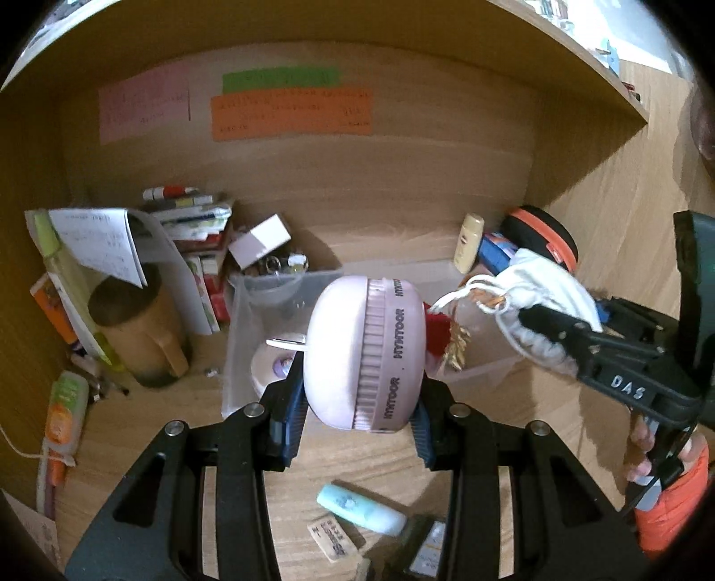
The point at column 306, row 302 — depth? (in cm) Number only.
31.9
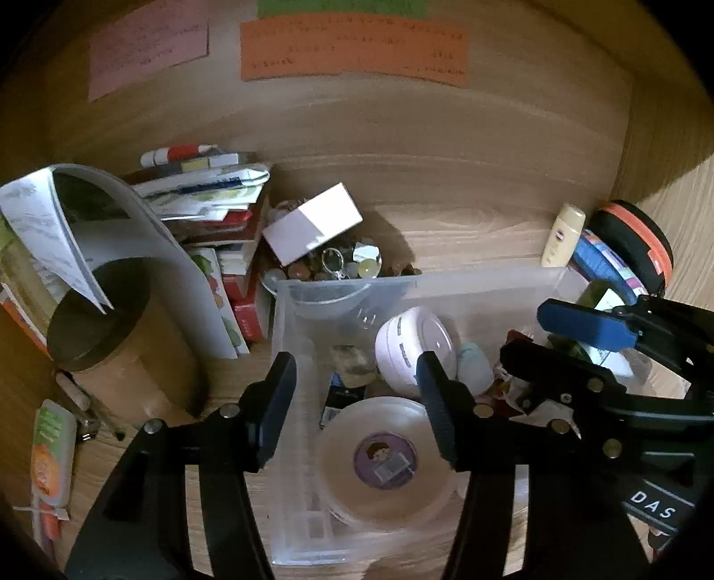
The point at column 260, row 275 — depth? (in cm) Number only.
21.0
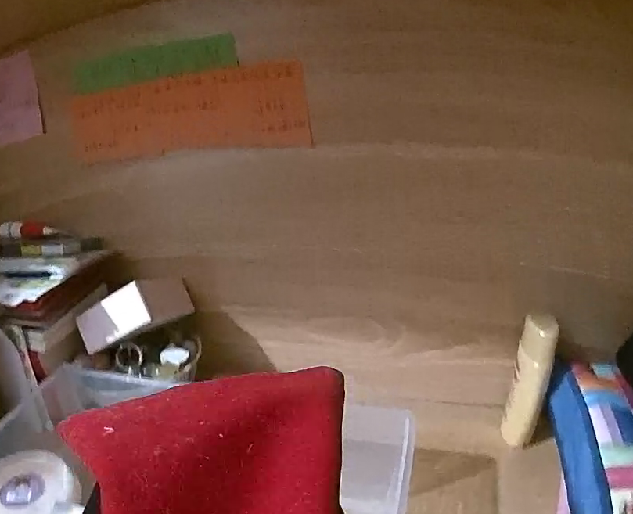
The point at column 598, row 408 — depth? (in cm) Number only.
27.3
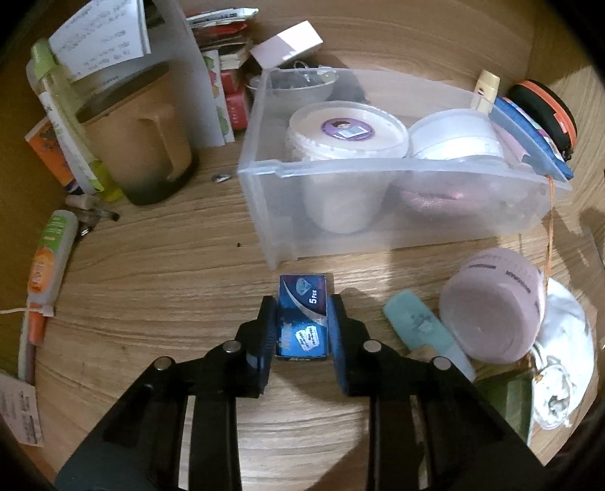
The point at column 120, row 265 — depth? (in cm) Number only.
14.8
